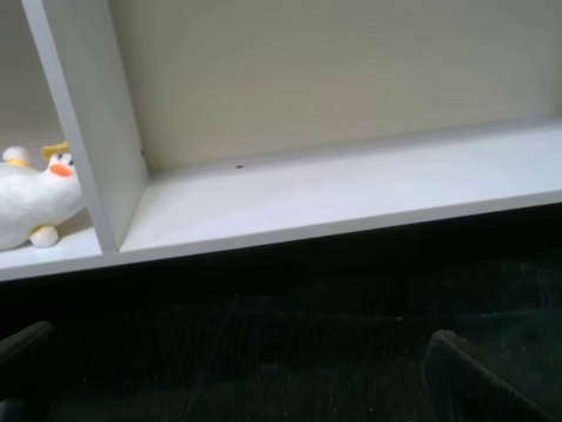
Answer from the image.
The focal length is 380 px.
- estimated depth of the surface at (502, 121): 517 millimeters
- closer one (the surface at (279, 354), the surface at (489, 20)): the surface at (279, 354)
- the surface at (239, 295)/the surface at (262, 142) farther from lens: the surface at (262, 142)
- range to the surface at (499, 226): 455 millimeters
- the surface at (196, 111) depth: 442 millimeters
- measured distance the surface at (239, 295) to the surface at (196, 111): 218 millimeters
